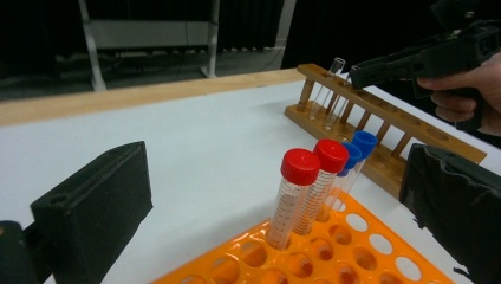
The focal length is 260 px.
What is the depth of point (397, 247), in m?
0.191
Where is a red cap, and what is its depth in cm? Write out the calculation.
Position in the image: (299, 168)
Edge pixels: (282, 162), (317, 171)
Apparent size = sqrt((317 - 282)**2 + (171 - 162)**2) = 36 px
Actual size ~ 1.9 cm
Distance from the camera = focal length * actual size / apparent size = 260 * 1.9 / 36 = 13.7 cm
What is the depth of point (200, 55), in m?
2.277
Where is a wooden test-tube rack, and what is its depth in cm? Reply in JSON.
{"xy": [383, 168], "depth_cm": 32.5}
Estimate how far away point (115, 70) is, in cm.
177.3
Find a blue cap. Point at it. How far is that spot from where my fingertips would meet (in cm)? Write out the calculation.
Where the fingertips would meet: at (274, 157), depth ~ 11.2 cm
Blue cap: at (364, 140), depth ~ 18.2 cm
Ahead = object depth - fingertip depth = 18.2 - 11.2 = 7.0 cm
Right of the fingertips ~ 7.1 cm
Down from the fingertips ~ -0.8 cm
Distance = sqrt(ahead**2 + right**2 + down**2) = sqrt(7.0**2 + 7.1**2 + (-0.8)**2) = 10.0 cm
